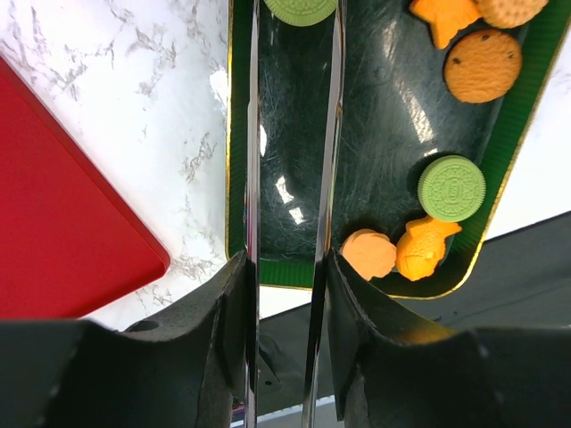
Distance from camera: which is greater, the spot at [4, 272] or the spot at [204, 84]? spot at [4, 272]
Distance from camera: which is greater, the spot at [247, 272] or the tray located at [384, 134]? tray located at [384, 134]
Distance from camera: which is greater, the spot at [384, 21] or the spot at [186, 188]? spot at [186, 188]
Distance from camera: which is greater, the spot at [425, 28] or the spot at [119, 185]? spot at [119, 185]
Distance, the spot at [119, 185] to the tray located at [384, 134], in centimetres? Number only. 19.3
